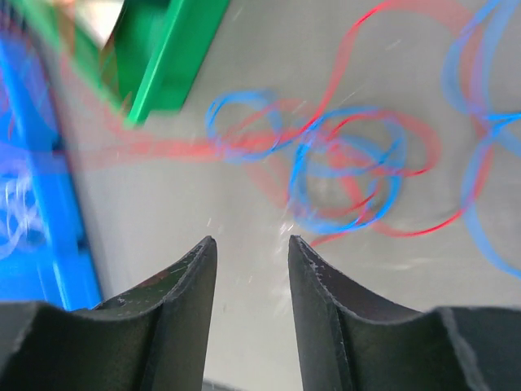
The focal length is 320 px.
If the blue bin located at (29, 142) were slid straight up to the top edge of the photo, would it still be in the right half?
no

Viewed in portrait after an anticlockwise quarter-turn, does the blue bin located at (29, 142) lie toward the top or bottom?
bottom

